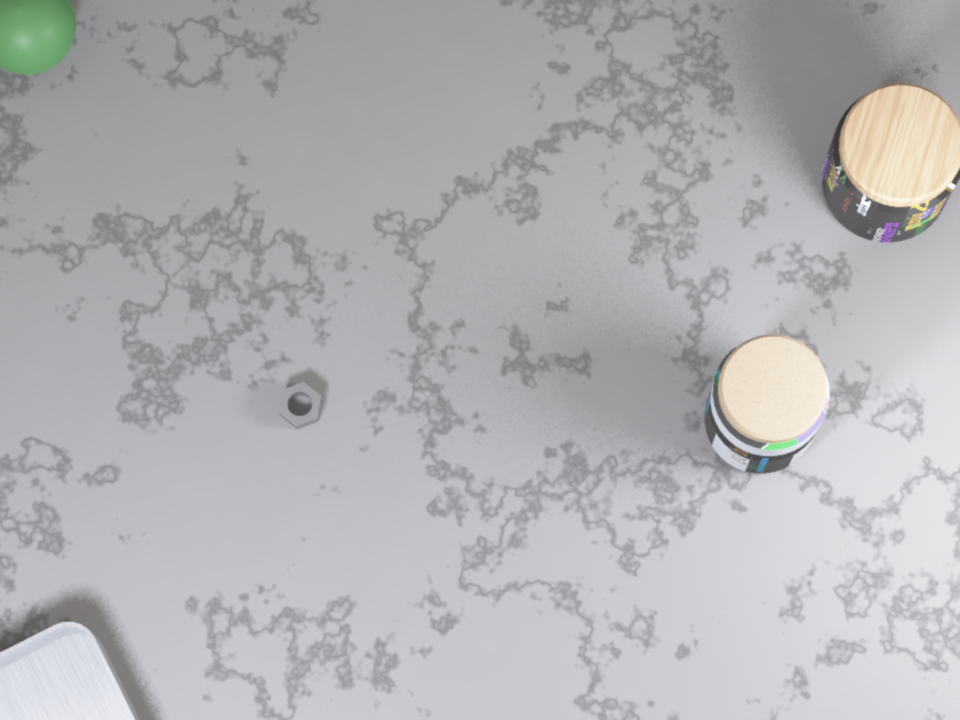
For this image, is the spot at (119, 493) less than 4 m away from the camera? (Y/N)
Y
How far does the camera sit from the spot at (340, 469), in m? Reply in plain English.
It's roughly 2.12 m from the lens.
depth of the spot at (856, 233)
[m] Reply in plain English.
Roughly 2.14 m from the viewpoint.
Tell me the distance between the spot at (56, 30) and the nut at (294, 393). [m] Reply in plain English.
Close to 0.28 m.
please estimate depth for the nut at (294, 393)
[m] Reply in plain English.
Roughly 2.12 m from the viewpoint.
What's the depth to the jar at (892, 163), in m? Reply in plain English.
The camera is 2.05 m from the jar at (892, 163).
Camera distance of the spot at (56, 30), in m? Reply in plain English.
Close to 2.13 m.
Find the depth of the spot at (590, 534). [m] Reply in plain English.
Maybe 2.11 m.
